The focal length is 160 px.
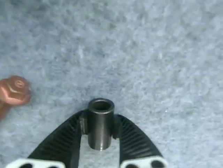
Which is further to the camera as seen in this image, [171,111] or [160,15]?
[171,111]

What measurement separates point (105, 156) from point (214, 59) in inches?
4.09

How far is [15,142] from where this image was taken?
0.120 meters

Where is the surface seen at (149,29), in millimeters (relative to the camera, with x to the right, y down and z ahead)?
(17, -26, 74)

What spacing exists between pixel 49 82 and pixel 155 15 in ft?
0.219

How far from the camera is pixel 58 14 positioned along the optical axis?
2.85 inches

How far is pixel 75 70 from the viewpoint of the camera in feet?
0.285

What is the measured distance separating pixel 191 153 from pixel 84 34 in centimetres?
11.3

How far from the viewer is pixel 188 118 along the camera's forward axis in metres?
0.102

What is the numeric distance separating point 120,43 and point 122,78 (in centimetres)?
2.0

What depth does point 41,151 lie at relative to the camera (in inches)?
3.17

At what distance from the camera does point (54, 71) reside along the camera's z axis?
0.288 ft

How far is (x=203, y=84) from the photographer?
0.291ft

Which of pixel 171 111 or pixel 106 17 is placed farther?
pixel 171 111

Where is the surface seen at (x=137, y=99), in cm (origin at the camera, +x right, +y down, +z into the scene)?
(1.5, 0.9, 9.5)

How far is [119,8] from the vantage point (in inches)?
2.76

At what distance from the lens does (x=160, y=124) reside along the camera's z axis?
0.105 metres

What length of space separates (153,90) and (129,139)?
3.1 centimetres

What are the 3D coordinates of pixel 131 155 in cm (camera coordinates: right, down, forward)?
(0.9, 3.7, 8.1)

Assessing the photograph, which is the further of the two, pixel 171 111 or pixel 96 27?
pixel 171 111

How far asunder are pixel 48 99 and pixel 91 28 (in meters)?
0.052
